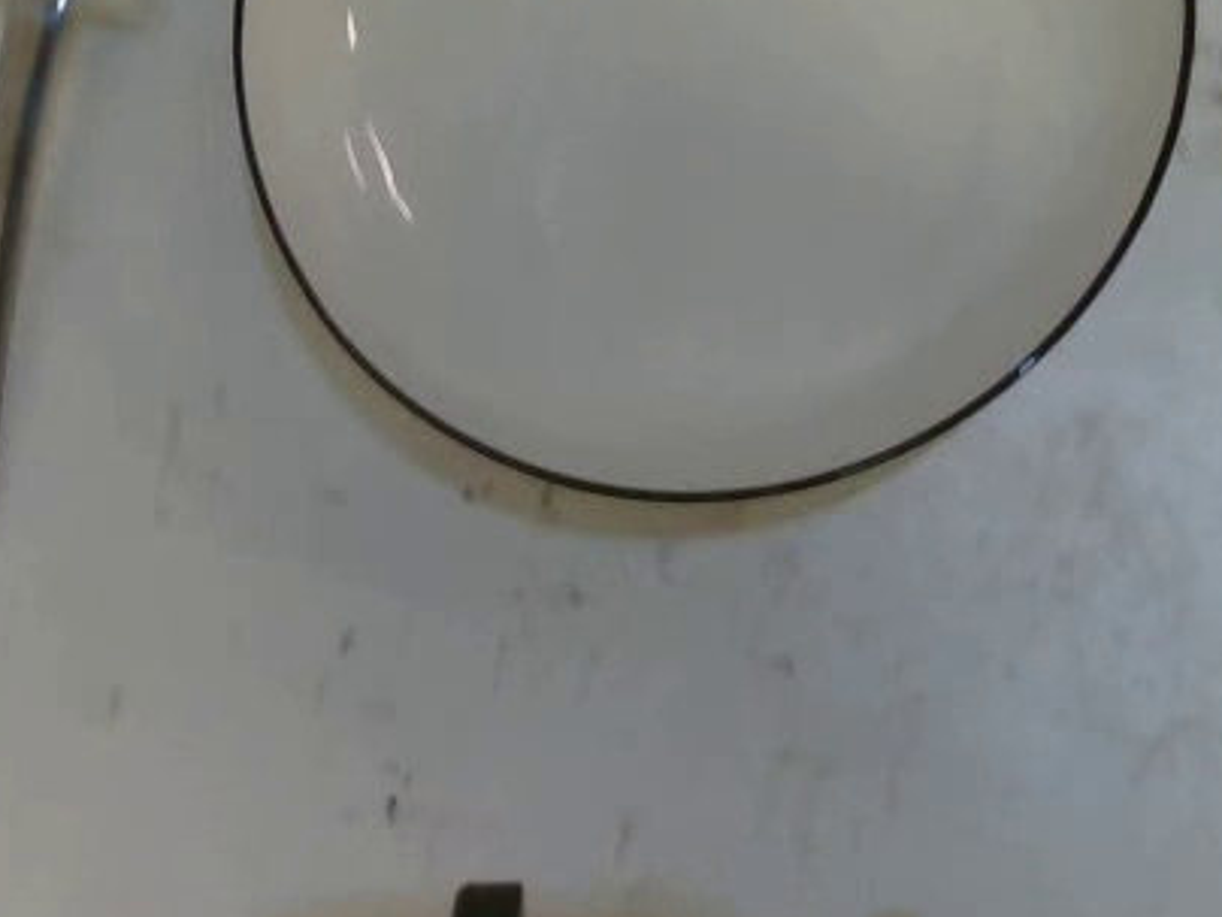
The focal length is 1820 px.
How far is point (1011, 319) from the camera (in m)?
0.36
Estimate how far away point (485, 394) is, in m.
0.37
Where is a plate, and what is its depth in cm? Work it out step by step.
Location: (688, 189)
Opposite edges: (258, 192), (1153, 192)
Span in pixels = 1153 - 258 = 895 px
True span ≈ 17.4 cm
Depth = focal length × true span / span in pixels = 1820 × 17.4 / 895 = 35.4 cm
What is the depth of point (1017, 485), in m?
0.37
